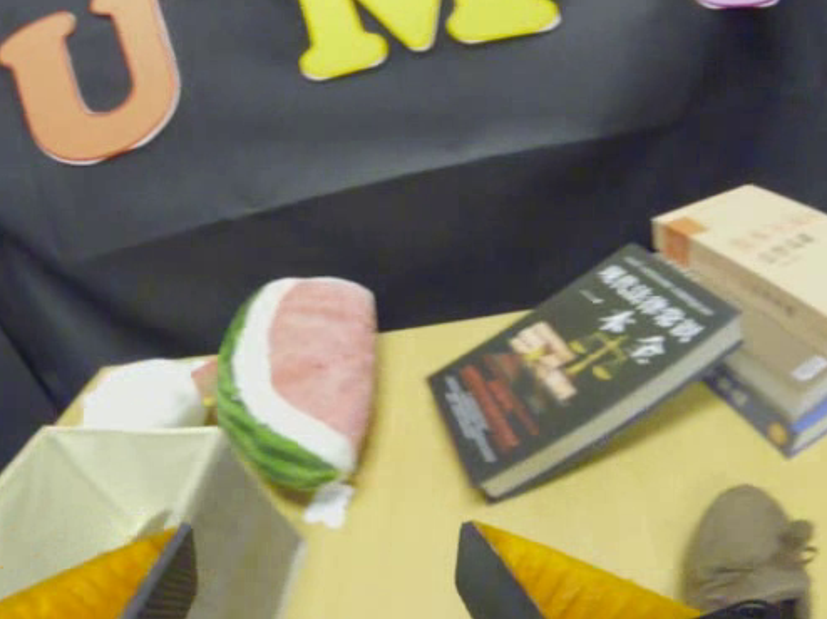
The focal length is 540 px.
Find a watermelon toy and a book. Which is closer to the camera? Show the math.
Watermelon toy: pixel (298, 348), depth ~ 49.4 cm
Book: pixel (633, 332), depth ~ 41.2 cm
Comparison: 41.2 < 49.4
Closer to the camera: book
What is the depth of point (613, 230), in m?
0.696
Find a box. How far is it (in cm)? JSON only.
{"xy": [97, 485], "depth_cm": 41.3}
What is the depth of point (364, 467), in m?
0.495
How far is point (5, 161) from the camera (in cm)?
75.3
